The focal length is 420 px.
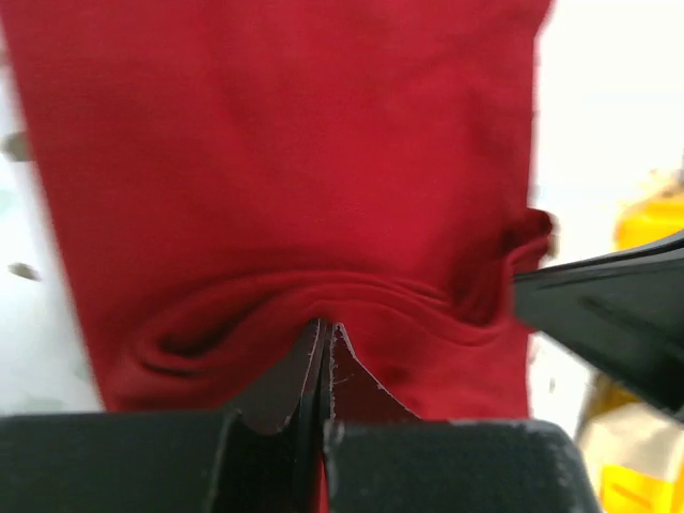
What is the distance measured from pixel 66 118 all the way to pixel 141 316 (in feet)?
0.203

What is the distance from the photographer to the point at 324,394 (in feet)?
0.272

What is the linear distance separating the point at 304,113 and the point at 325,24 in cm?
3.4

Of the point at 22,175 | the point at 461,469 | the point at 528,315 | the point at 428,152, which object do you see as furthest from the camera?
the point at 428,152

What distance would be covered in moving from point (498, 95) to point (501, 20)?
3.6 centimetres

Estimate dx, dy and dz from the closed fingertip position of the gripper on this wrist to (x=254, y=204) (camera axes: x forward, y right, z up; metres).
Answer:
(0.002, -0.026, 0.044)

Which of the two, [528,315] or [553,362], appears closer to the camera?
[528,315]

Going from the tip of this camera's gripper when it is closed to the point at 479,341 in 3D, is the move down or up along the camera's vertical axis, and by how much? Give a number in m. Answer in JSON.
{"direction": "down", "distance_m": 0.022}

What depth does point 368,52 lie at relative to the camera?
171mm

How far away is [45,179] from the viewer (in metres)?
0.112

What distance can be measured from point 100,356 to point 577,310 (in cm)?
18.1

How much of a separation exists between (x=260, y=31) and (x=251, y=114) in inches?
1.08

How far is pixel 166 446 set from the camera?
0.103 ft

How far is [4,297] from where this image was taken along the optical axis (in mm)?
113

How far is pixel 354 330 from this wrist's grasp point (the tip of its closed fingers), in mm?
43

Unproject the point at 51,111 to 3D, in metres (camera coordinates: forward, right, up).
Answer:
(0.110, -0.080, 0.040)

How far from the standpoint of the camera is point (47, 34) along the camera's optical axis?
106 millimetres

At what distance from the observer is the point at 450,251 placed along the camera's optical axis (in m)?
0.226

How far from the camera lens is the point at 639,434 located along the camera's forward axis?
375mm

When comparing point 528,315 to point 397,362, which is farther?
point 397,362

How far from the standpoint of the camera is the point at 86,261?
122mm

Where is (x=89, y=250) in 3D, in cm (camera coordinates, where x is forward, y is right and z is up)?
(12.1, -7.6, 0.3)

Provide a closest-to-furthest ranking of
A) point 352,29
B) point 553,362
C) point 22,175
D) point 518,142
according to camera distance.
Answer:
1. point 22,175
2. point 352,29
3. point 518,142
4. point 553,362

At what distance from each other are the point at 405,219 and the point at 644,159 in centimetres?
32.5

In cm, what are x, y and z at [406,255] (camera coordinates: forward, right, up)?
(20.6, 2.8, 0.2)

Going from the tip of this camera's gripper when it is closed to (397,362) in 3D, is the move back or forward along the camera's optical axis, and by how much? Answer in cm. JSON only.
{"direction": "forward", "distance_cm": 5.9}

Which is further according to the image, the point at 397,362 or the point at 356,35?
the point at 397,362
